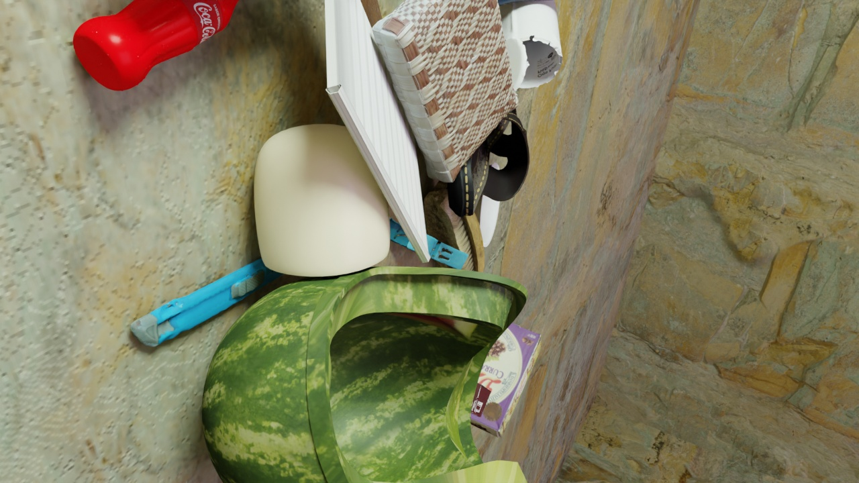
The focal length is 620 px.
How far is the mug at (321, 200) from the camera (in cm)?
46.7
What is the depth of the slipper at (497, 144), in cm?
71.3
